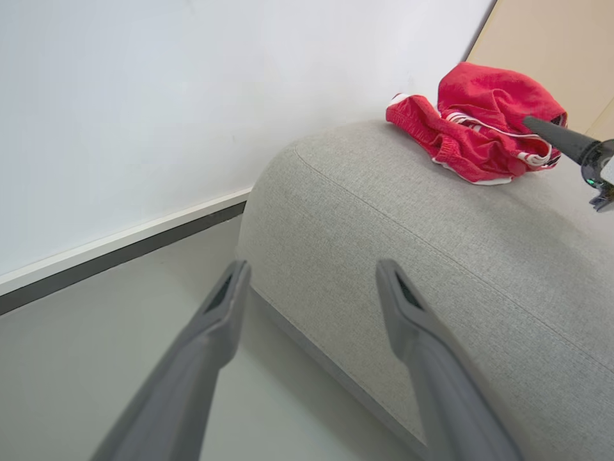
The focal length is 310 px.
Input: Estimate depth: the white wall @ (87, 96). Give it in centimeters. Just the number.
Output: 39.6
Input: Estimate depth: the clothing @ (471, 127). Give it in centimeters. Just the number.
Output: 41.2
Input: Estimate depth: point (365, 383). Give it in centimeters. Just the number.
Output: 41.2
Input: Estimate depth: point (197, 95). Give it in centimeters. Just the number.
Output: 52.3
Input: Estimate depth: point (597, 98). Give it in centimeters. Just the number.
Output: 126.5
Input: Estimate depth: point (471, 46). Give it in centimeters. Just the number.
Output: 147.9
